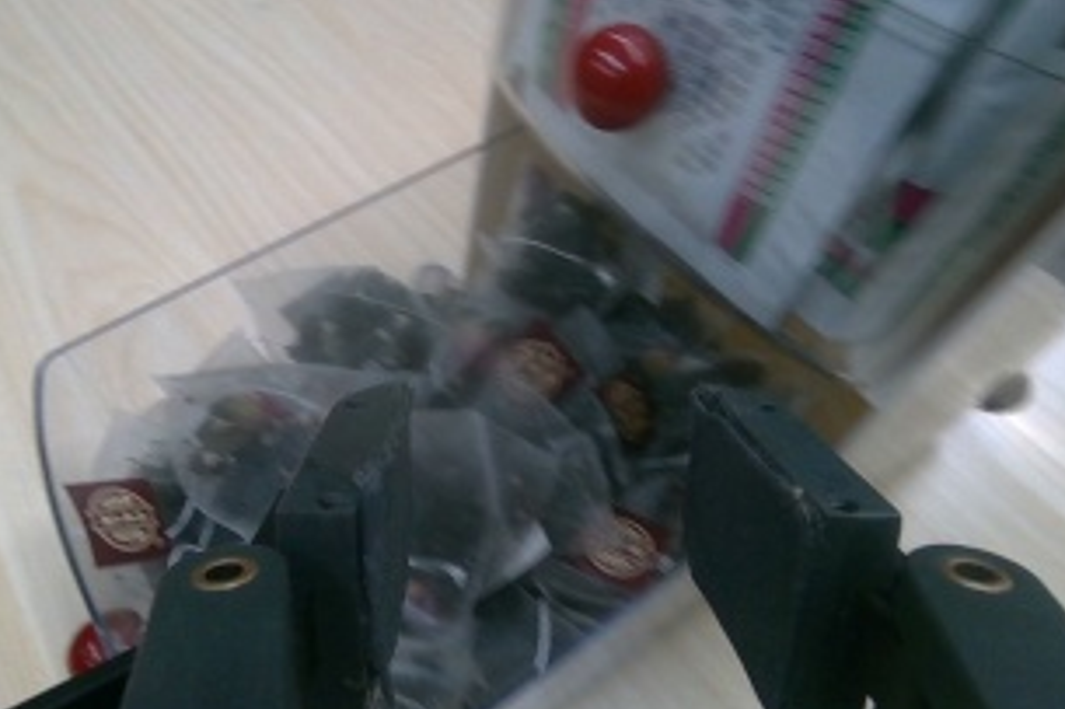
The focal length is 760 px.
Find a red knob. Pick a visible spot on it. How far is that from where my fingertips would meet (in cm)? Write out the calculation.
Where the fingertips would meet: at (540, 431), depth ~ 11.2 cm
Red knob: at (623, 54), depth ~ 12.4 cm
Forward = object depth - fingertip depth = 12.4 - 11.2 = 1.2 cm
Right of the fingertips ~ 1.5 cm
Down from the fingertips ~ -6.1 cm
Total distance = sqrt(forward**2 + right**2 + down**2) = sqrt(1.2**2 + 1.5**2 + (-6.1)**2) = 6.4 cm
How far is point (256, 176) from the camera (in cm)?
31.3
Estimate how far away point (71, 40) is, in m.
0.357
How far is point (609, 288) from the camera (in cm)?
19.6
